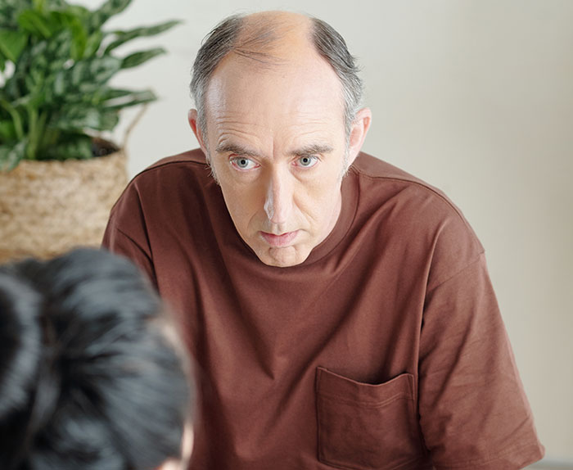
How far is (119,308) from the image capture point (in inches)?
23.6

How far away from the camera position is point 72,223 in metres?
2.24

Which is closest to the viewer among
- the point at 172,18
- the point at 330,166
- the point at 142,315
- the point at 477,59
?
the point at 142,315

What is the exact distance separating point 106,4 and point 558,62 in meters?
1.33

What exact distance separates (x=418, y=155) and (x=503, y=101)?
0.28m

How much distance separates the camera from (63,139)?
2260 mm

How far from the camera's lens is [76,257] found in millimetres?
627

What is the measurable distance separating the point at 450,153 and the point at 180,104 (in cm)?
91

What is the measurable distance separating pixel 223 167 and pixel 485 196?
108 cm

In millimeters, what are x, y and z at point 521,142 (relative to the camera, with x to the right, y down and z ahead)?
(653, -256, 1978)

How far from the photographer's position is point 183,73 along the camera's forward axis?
2.36 m

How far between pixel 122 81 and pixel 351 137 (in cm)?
143

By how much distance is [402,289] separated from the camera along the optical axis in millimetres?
1289

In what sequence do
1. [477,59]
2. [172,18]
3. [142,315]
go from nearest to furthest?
[142,315], [477,59], [172,18]

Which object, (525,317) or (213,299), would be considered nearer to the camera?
(213,299)

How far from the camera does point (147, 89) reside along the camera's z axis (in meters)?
2.22

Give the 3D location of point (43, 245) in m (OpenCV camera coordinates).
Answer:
(-0.76, 0.03, 2.23)

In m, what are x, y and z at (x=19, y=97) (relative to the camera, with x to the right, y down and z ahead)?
(-0.82, -0.42, 2.19)

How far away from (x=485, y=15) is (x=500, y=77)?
0.55 feet

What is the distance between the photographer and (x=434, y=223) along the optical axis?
129 centimetres

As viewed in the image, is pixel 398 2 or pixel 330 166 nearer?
pixel 330 166

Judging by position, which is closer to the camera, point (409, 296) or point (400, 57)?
point (409, 296)

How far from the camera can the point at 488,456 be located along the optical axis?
1.25m
